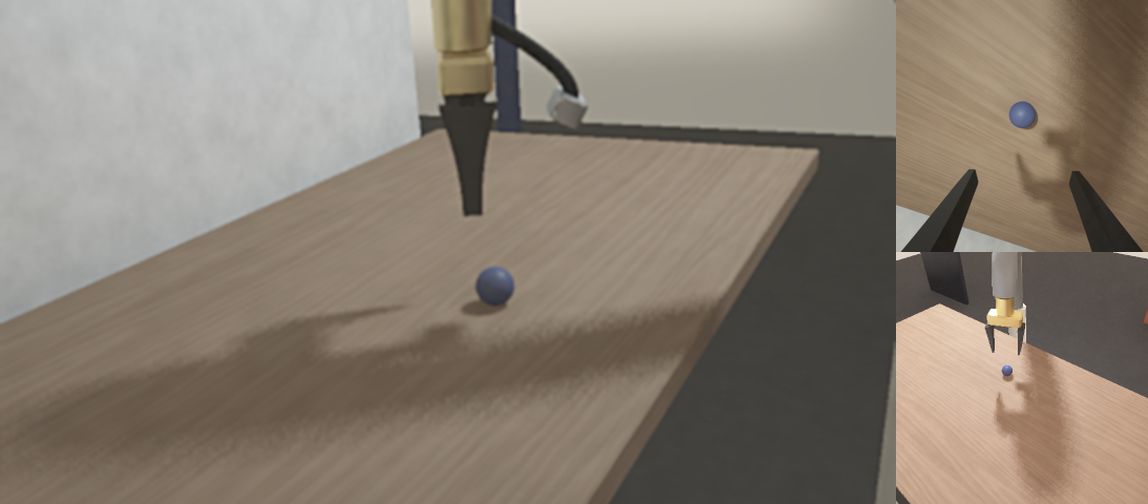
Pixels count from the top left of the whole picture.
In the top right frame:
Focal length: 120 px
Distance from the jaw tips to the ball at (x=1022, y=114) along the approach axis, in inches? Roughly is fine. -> Roughly 3 in.
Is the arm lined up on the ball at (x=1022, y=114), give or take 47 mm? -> Yes.
